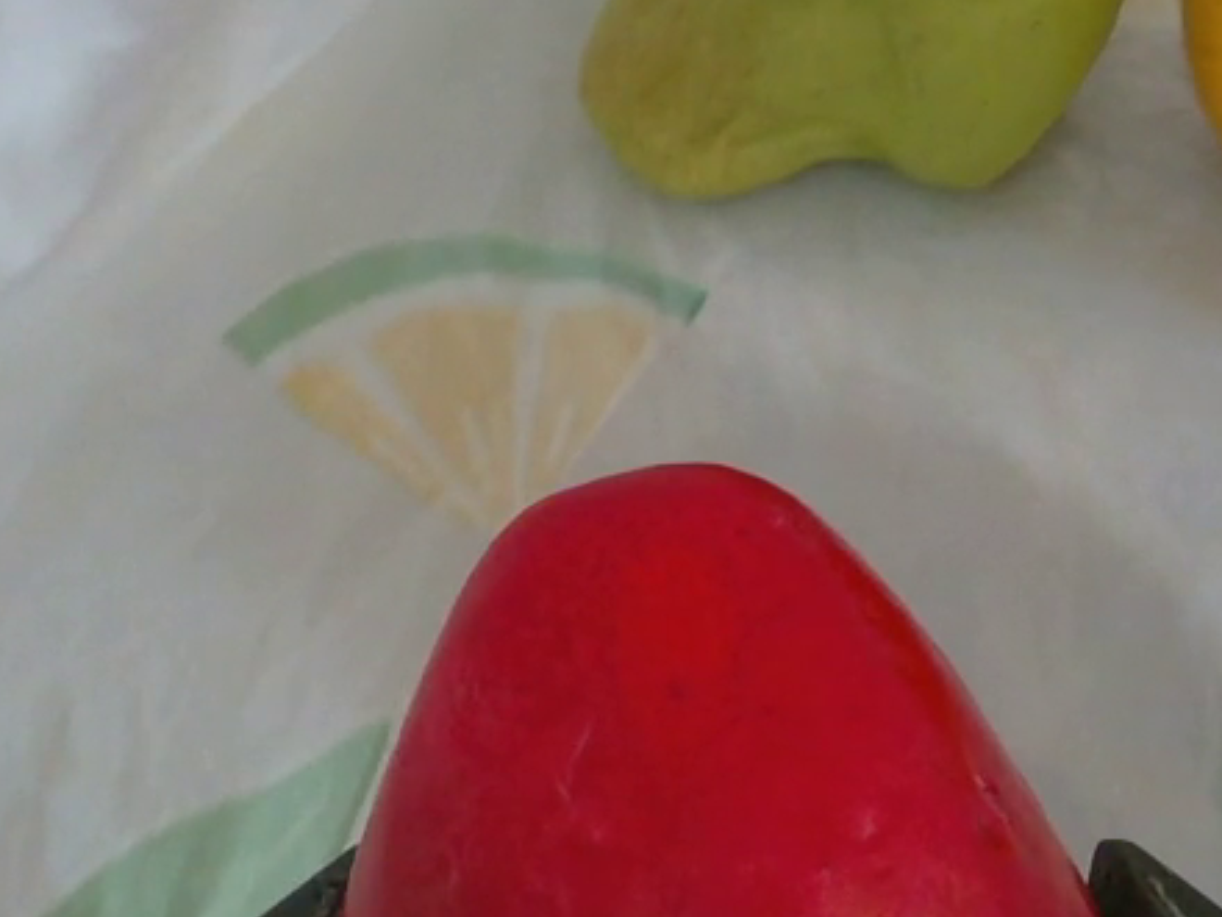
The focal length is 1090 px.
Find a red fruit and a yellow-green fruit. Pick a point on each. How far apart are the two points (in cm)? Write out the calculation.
Red fruit: pixel (715, 896), depth ≈ 6.8 cm
Yellow-green fruit: pixel (898, 4), depth ≈ 14.2 cm
Offset across the image ≈ 9.4 cm
Depth offset = 14.2 − 6.8 = 7.4 cm
Straight-line distance = √(offset across the image² + depth offset²) = √(9.4² + 7.4²) = 12.0 cm
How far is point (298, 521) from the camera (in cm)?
16.8
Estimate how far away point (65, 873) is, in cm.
14.8
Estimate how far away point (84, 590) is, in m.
0.17
